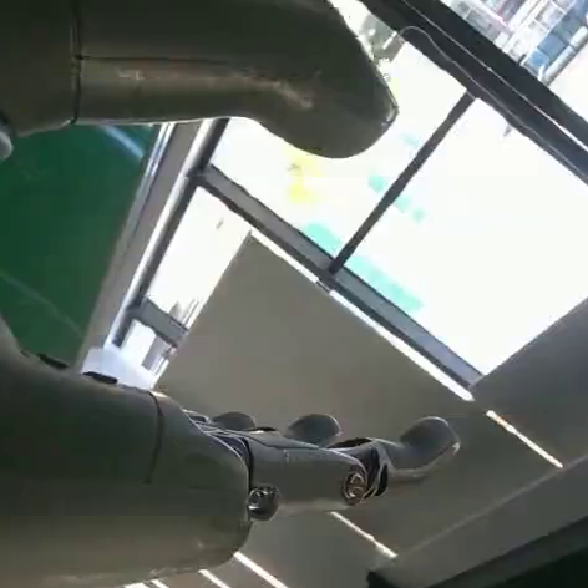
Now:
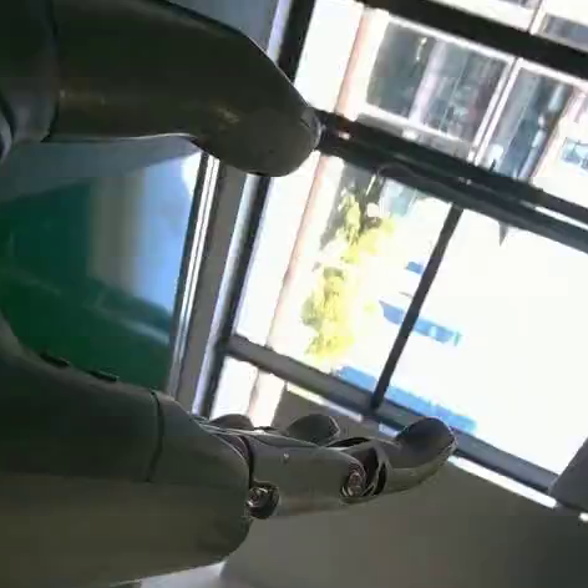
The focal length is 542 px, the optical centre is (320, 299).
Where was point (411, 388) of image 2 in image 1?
[376, 263]
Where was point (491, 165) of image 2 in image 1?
[521, 53]
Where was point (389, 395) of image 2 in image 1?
[350, 264]
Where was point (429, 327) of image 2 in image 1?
[408, 206]
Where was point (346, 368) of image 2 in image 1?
[315, 225]
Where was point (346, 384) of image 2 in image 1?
[311, 242]
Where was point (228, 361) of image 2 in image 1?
[199, 189]
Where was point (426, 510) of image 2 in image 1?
[354, 374]
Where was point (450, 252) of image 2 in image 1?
[451, 135]
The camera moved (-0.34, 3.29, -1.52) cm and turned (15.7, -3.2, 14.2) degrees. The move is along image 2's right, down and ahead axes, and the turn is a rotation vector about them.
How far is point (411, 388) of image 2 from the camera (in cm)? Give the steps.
Match in image 1: (376, 263)
Lens distortion: small
Without the rotation = (376, 263) rotated by (-15.7, 3.2, -14.2) degrees = (416, 395)
Shift in y = 395 − 388 = 7 px, too small to triangulate
Estimated depth ≈ 278.8 cm
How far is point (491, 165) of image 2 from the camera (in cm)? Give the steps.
Match in image 1: (521, 53)
Lens distortion: small
Without the rotation = (521, 53) rotated by (-15.7, 3.2, -14.2) degrees = (491, 171)
Shift in y = 171 − 165 = 6 px, too small to triangulate
Estimated depth ≈ 235.5 cm
